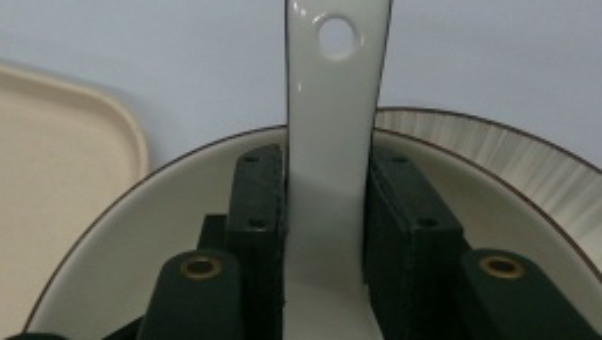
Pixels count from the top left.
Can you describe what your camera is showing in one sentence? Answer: My dark gripper is holding a white utensil upright by its handle over a round, pale bowl with a dark rim, with a ribbed dish behind it and a beige tray to the left.
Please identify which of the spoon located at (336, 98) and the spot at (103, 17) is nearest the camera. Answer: The spoon located at (336, 98).
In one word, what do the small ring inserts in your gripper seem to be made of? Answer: Metal
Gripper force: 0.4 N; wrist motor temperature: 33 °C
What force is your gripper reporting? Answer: My gripper is reporting a force of 0.4 N.
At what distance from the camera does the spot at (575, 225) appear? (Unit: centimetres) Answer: About 15.5cm.
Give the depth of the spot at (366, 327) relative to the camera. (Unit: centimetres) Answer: About 9.6cm.
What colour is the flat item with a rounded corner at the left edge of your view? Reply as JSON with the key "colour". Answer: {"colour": "beige"}
